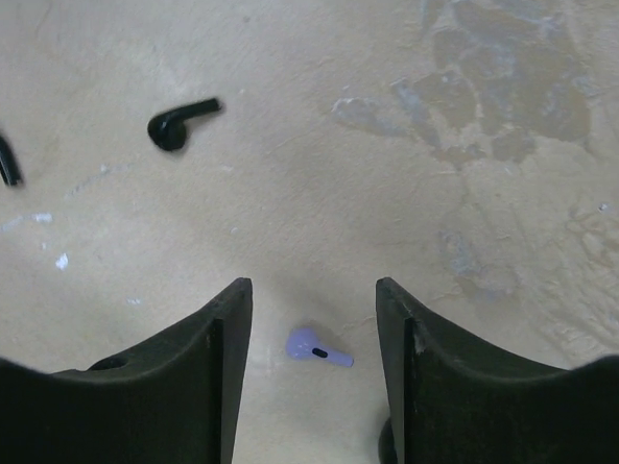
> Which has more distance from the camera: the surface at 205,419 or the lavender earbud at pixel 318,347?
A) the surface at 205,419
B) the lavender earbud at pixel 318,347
B) the lavender earbud at pixel 318,347
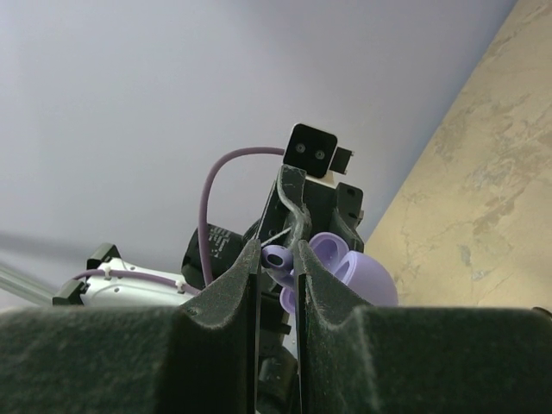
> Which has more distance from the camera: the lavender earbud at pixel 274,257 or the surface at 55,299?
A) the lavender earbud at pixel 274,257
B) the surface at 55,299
B) the surface at 55,299
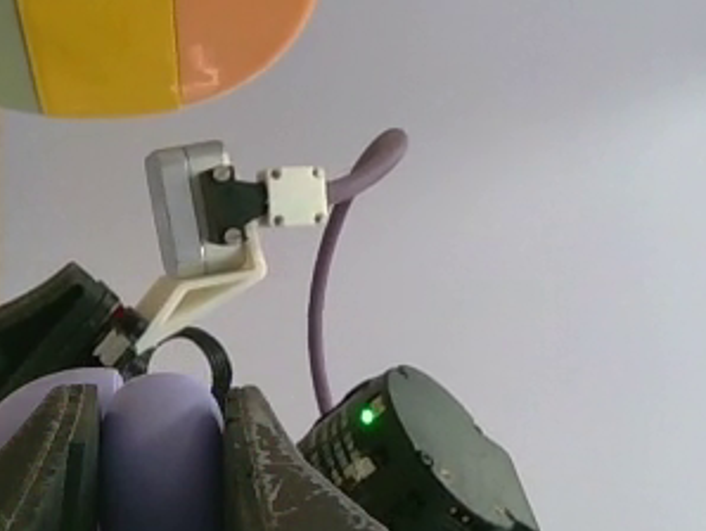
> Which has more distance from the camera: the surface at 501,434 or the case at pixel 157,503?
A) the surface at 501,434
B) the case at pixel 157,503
A) the surface at 501,434
